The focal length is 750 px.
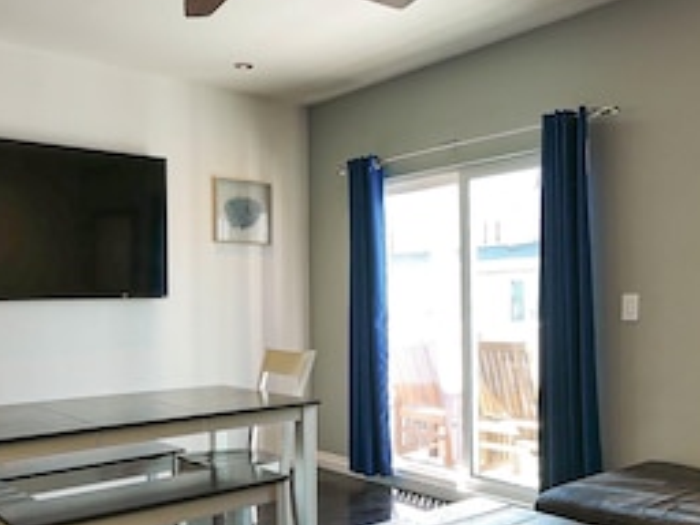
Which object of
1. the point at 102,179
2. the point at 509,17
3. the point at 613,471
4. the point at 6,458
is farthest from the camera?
the point at 102,179

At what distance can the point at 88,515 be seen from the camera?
2651mm

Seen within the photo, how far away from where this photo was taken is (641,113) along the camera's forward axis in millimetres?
3478

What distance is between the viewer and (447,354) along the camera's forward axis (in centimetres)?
461

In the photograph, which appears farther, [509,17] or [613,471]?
[509,17]

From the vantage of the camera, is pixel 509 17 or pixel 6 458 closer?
pixel 6 458

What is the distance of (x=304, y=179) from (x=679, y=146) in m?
2.87

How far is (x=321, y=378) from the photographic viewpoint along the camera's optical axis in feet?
17.6

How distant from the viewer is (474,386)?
4391 mm

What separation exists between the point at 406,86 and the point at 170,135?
151 centimetres

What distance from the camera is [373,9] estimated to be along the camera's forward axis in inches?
147

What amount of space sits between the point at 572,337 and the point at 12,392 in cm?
300

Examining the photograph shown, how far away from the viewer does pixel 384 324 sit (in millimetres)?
4792

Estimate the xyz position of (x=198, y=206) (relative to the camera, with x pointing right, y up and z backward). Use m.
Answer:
(-0.97, 0.35, -5.00)

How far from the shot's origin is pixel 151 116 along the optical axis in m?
4.83

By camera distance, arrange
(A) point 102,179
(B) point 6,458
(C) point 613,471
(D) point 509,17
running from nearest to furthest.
(B) point 6,458, (C) point 613,471, (D) point 509,17, (A) point 102,179

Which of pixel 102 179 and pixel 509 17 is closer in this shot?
pixel 509 17

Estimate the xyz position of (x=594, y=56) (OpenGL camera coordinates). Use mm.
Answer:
(1207, 1001, -3688)

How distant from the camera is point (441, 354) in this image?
466 cm

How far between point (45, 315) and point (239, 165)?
161cm

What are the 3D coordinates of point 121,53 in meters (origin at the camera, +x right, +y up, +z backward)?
(-1.27, 1.16, -4.45)

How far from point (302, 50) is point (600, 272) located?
206 centimetres

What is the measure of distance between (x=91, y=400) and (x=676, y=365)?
264 cm
